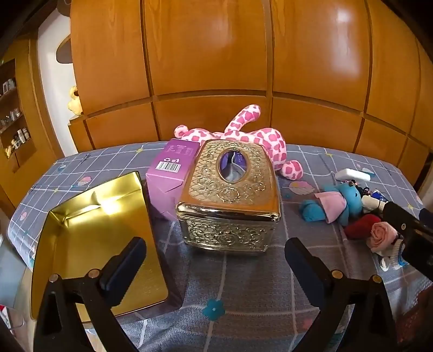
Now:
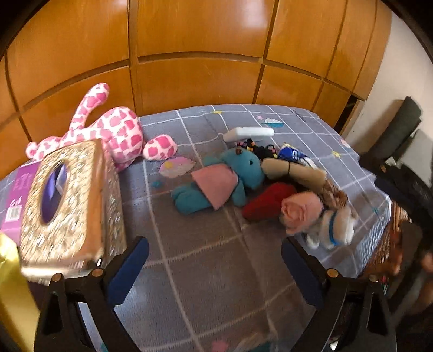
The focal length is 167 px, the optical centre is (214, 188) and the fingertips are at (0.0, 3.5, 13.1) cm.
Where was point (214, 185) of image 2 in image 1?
[331, 205]
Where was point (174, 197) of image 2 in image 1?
[303, 206]
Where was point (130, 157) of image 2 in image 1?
[275, 168]
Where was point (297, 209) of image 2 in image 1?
[381, 231]
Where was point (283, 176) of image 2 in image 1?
[374, 210]
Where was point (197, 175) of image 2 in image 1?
[320, 195]
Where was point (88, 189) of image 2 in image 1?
[268, 173]
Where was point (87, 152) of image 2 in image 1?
[258, 151]
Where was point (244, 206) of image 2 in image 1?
[345, 227]
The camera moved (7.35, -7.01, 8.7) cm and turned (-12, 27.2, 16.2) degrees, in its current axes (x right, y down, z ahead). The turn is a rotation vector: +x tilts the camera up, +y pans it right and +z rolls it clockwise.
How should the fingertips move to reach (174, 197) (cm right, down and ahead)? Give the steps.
Same point in image 1: (303, 206)
Lens distortion: too large to triangulate
Estimated depth: about 23.1 cm
Right of the camera: about -5.7 cm
Down from the camera: about 1.2 cm
From the fingertips = (right, down, depth) - fingertips = (-5.7, 1.2, 23.1) - (0.0, 3.5, 13.1) = (-5.7, -2.3, 10.0) cm
Between the fingers? no
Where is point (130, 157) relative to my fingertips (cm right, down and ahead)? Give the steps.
Same point in image 1: (275, 168)
Lens distortion: too large to triangulate
Estimated depth: about 23.0 cm
Right of the camera: about -13.1 cm
Down from the camera: about -4.8 cm
From the fingertips = (right, down, depth) - fingertips = (-13.1, -4.8, 23.0) - (0.0, 3.5, 13.1) = (-13.1, -8.3, 9.9) cm
Between the fingers? no
